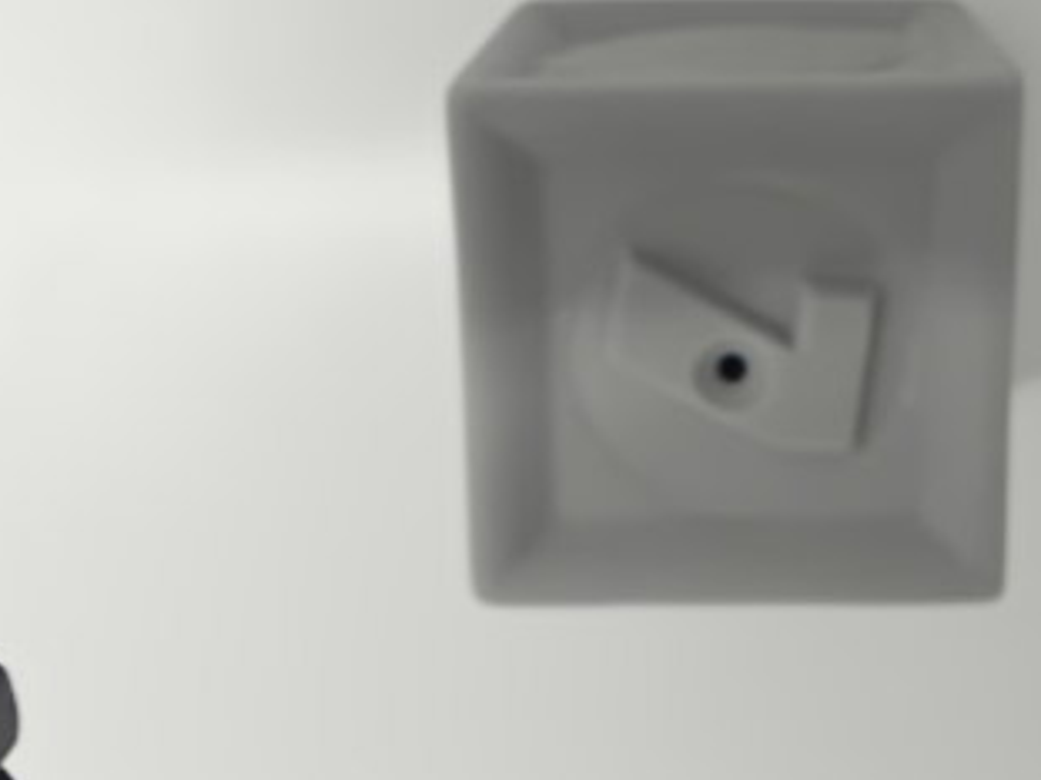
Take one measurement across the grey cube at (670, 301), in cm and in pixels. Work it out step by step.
Physical size ≈ 5.3 cm
Edges: (463, 301), (1012, 301)
Size in pixels = 1012 − 463 = 549 px
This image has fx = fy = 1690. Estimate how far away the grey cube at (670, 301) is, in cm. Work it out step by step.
Distance from the camera = focal length × physical size / size in pixels = 1690 × 5.3 / 549 = 16.3 cm
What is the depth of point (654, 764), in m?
0.24
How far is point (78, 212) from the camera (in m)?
0.22
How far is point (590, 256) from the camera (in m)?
0.16
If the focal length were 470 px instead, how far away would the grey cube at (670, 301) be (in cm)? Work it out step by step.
Distance from the camera = focal length × physical size / size in pixels = 470 × 5.3 / 549 = 4.5 cm
